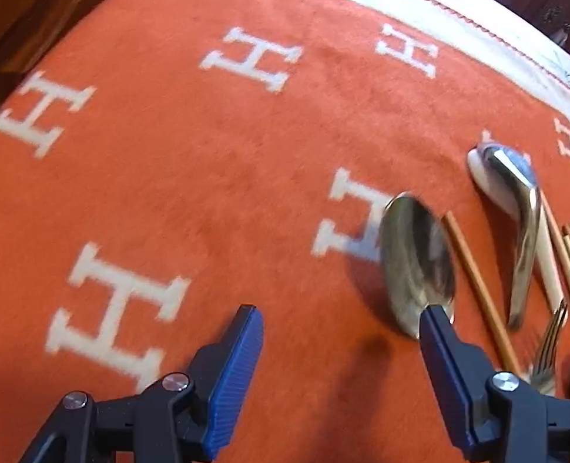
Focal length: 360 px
(1) Could you tell me how far apart pixel (480,37) and pixel (378,66) really are, in centimeters?
Solution: approximately 15.7 centimetres
(2) How far apart are pixel (173,329) and pixel (115,385) in real space, point to point, in centimeters?
Solution: approximately 3.1 centimetres
(3) Check whether pixel (378,66) lies at a greater depth than pixel (491,237). Reply YES or NO.
Solution: YES
(4) What depth would a depth sensor at the camera report for pixel (481,387), in centimeters?
Solution: approximately 7.2 centimetres
(5) Depth reading at pixel (115,385), in centimeters?
Solution: approximately 11.1 centimetres
(6) distance from camera to pixel (173,329), in centimeters?
Solution: approximately 12.4 centimetres
(7) Tell me if pixel (480,37) is farther away than pixel (250,421). Reply YES or NO.
Solution: YES
(8) Pixel (491,237) is how far from pixel (250,421), in centimeters?
Solution: approximately 15.1 centimetres
